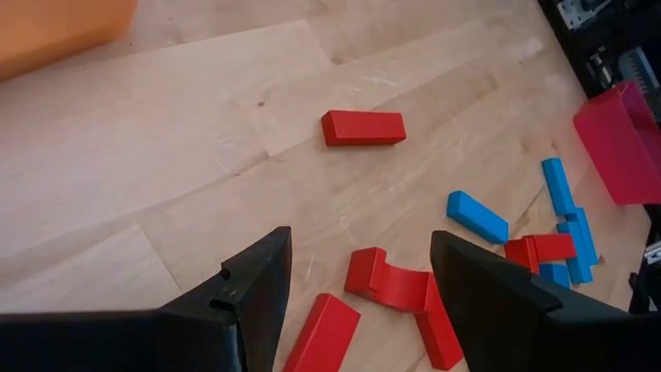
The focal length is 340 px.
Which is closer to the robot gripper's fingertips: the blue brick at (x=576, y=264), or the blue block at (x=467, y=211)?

the blue block

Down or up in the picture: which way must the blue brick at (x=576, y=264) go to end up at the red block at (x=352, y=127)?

up

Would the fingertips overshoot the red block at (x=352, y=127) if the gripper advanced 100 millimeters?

no

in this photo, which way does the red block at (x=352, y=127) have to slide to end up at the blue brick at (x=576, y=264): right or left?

right

